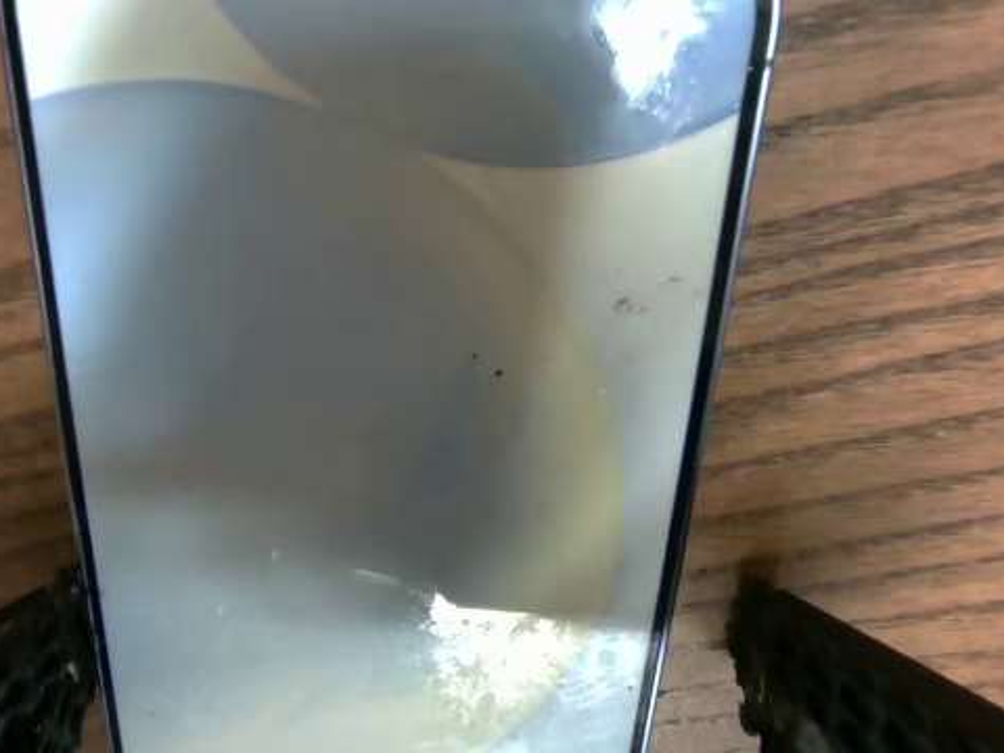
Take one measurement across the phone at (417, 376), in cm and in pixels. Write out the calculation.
Actual size ≈ 7.8 cm
Endpoints: (55, 376), (714, 376)
Apparent size = 714 - 55 = 659 px
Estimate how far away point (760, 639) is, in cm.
9.1
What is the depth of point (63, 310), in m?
0.077
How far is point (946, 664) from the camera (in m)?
0.097
